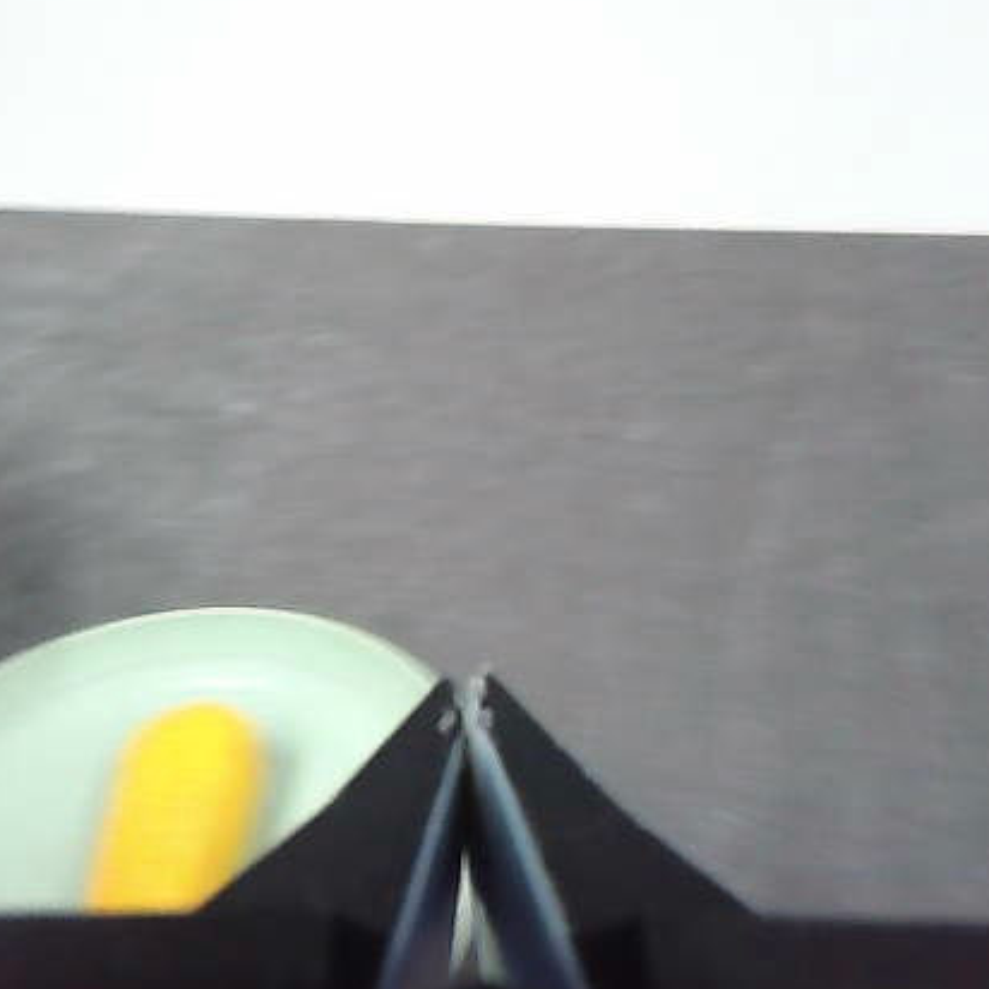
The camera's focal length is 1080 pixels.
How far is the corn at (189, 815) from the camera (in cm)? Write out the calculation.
Physical size ≈ 4.2 cm
Opposite edges: (109, 795), (251, 831)
Apparent size = √((251 - 109)² + (831 - 795)²) = 146 px
Distance from the camera = focal length × physical size / apparent size = 1080 × 4.2 / 146 = 31.1 cm
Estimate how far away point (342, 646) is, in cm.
38.1
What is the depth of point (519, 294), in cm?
67.9
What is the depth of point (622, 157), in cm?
74.6
